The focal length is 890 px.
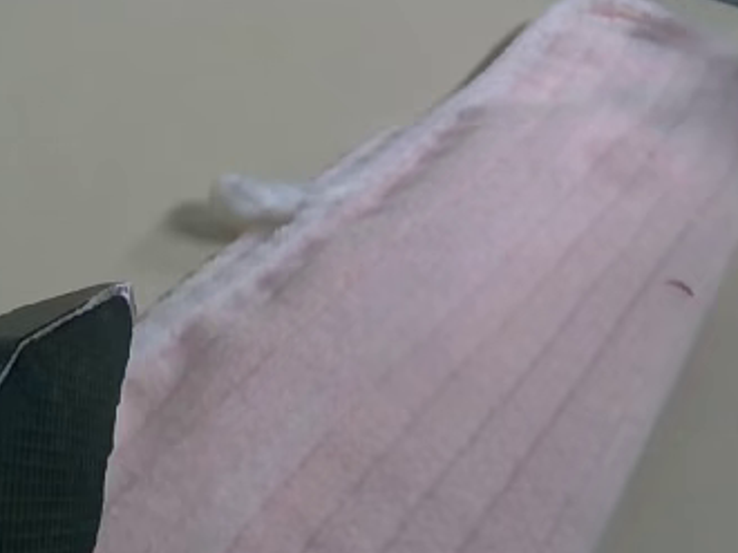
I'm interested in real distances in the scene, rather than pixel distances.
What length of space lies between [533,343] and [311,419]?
0.223 feet

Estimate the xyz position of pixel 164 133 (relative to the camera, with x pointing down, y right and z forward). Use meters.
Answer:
(-0.044, -0.063, 0.270)

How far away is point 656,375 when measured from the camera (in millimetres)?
245

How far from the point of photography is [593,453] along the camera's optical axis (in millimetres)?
219

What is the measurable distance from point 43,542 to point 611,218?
0.236 metres

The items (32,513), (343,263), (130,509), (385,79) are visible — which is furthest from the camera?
(385,79)

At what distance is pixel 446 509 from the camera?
0.195 meters

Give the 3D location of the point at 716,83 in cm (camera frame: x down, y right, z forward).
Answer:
(-8.6, 15.5, 39.0)

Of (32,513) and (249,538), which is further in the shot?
(249,538)

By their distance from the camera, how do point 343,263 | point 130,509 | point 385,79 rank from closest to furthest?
point 130,509, point 343,263, point 385,79

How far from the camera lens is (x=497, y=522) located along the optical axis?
197 mm

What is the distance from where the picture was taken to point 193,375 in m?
0.205

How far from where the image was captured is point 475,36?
369mm

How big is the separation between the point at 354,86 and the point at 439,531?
6.96 inches

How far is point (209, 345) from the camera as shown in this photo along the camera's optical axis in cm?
21.2

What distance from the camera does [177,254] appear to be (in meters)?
0.234

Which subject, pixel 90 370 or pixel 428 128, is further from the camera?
pixel 428 128

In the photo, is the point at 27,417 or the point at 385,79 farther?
the point at 385,79

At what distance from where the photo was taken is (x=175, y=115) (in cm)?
27.8

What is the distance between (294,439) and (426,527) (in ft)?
0.112

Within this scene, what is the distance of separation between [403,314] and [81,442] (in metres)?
0.147

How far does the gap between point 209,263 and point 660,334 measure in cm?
13.0

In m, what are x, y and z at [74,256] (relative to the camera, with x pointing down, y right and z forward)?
(-0.005, -0.075, 0.225)
